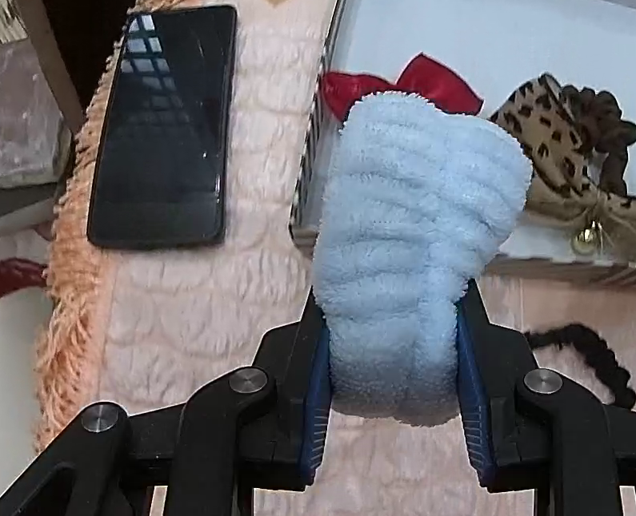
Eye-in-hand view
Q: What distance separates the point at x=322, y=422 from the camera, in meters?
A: 0.092 m.
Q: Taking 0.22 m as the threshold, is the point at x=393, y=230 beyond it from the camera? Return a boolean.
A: False
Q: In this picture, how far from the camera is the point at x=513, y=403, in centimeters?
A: 7.6 cm.
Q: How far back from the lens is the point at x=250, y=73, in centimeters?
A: 27.2 cm.
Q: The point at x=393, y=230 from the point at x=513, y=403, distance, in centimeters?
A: 4.3 cm.
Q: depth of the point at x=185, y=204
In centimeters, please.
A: 24.1 cm.
